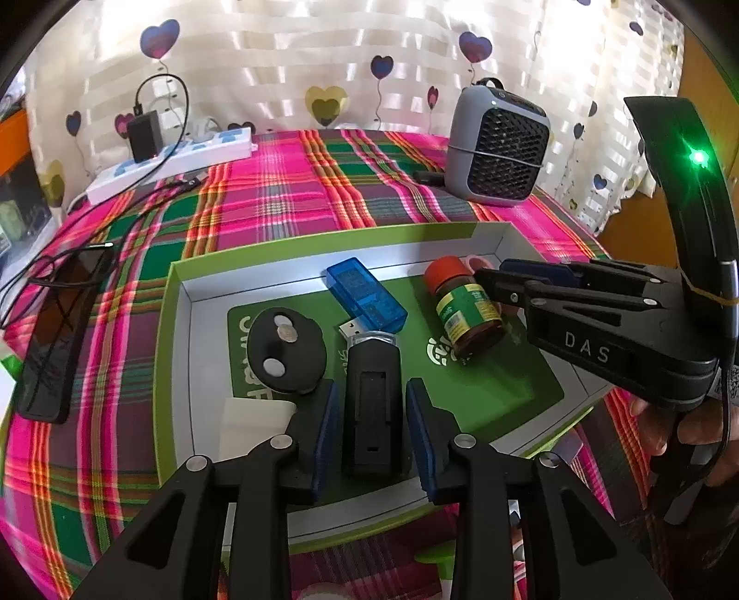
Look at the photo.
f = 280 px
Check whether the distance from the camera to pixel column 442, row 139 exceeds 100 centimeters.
no

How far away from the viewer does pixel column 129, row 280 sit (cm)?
It's about 16.0 centimeters away.

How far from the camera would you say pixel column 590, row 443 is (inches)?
It's about 5.1 inches away.

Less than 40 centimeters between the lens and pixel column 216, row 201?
yes

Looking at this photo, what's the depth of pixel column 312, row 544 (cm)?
6.9 centimeters or so.

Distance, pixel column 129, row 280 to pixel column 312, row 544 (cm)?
roughly 21.4 centimeters

